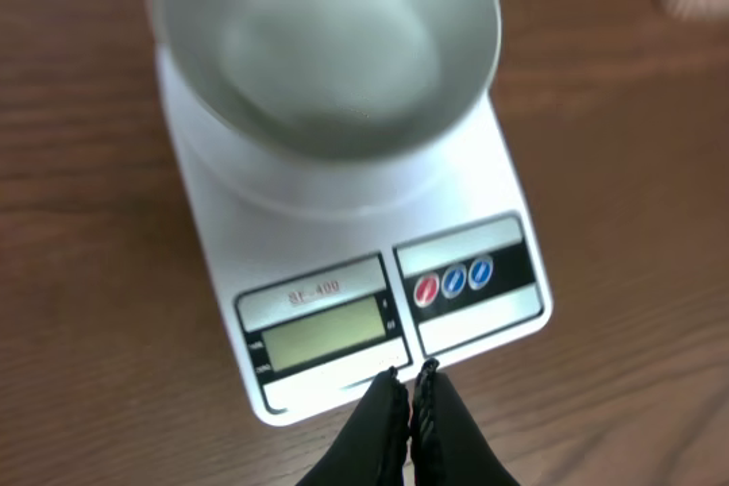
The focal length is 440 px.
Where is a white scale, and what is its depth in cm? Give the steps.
Pixel: (374, 257)
Endpoints: (201, 242), (508, 154)
Span in the image = √((508 − 201)² + (242 − 154)²) = 319 px
True span ≈ 15.1 cm
Distance = focal length × true span / span in the image = 440 × 15.1 / 319 = 20.8 cm
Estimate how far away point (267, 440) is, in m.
0.201
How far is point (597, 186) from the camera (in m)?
0.262
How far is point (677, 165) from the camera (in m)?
0.279
